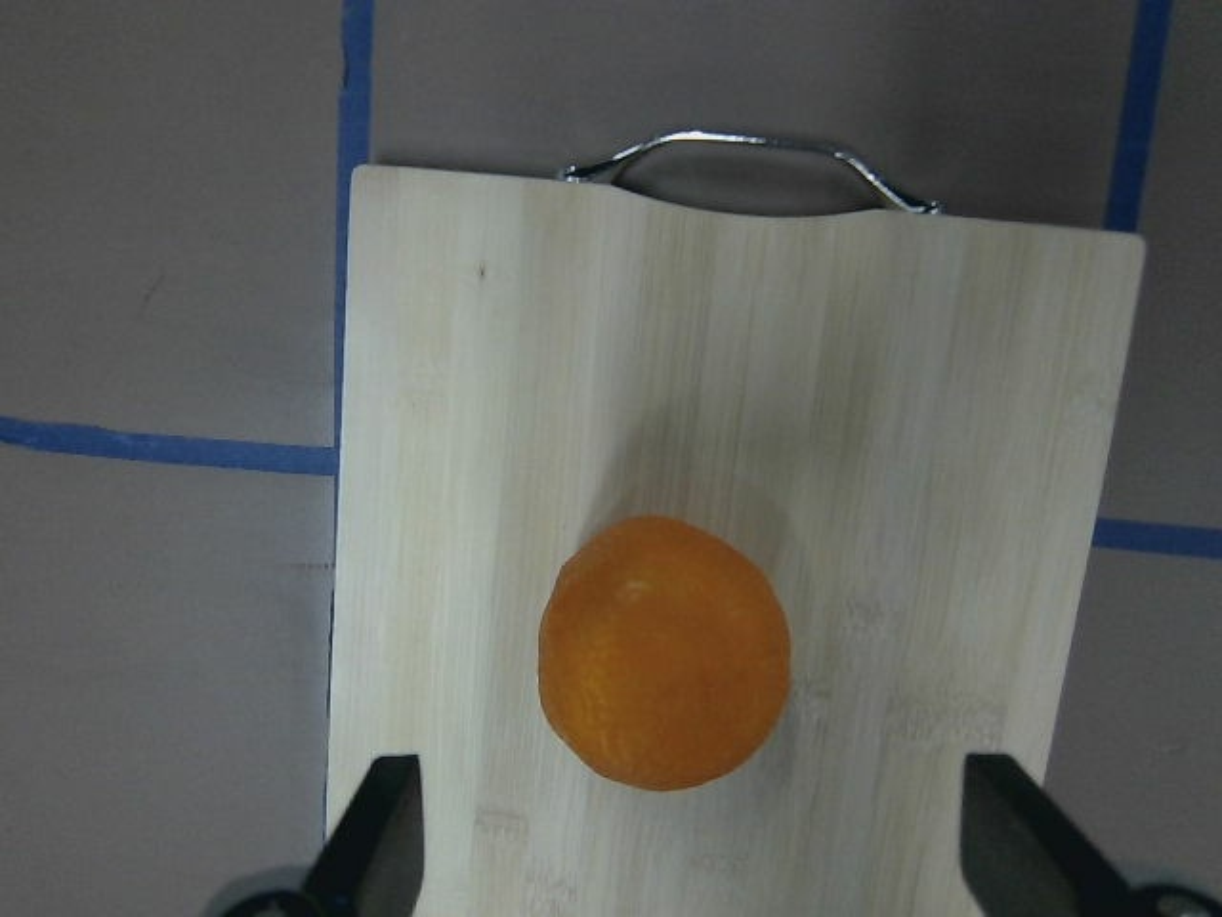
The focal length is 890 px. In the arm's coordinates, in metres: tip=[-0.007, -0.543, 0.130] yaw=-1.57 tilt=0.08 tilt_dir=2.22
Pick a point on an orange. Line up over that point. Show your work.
Orange: pixel (663, 631)
Going straight down, the gripper lands at: (682, 648)
Gap right in the image: about -0.005 m
Gap up in the image: about 0.004 m
Image right, in the arm's axes = (cos(yaw), sin(yaw)) = (cos(-1.57), sin(-1.57)) = (0.001, -1.000)
Image up, in the arm's axes = (-sin(yaw), cos(yaw)) = (1.000, 0.001)
Move = gap right * image right + gap up * image up = -0.005 * (0.001, -1.000) + 0.004 * (1.000, 0.001) = (0.004, 0.005) m
Target = tip + move = (-0.007, -0.543) + (0.004, 0.005) = (-0.003, -0.538) m
Length of the move = sqrt(0.004^2 + 0.005^2) = 0.006 m
Already lined up (within 0.02 m)? 0.006 < 0.02, so yes
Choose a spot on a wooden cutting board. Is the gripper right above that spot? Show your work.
Wooden cutting board: pixel (871, 396)
Going straight down, the gripper lands at: (682, 648)
Gap right in the image: about 0.060 m
Gap up in the image: about 0.057 m
Image right, in the arm's axes = (cos(yaw), sin(yaw)) = (cos(-1.57), sin(-1.57)) = (0.001, -1.000)
Image up, in the arm's axes = (-sin(yaw), cos(yaw)) = (1.000, 0.001)
Move = gap right * image right + gap up * image up = 0.060 * (0.001, -1.000) + 0.057 * (1.000, 0.001) = (0.057, -0.060) m
Target = tip + move = (-0.007, -0.543) + (0.057, -0.060) = (0.050, -0.603) m
Length of the move = sqrt(0.057^2 + (-0.060)^2) = 0.083 m
Lined up (within 0.02 m)? 0.083 >= 0.02, so no
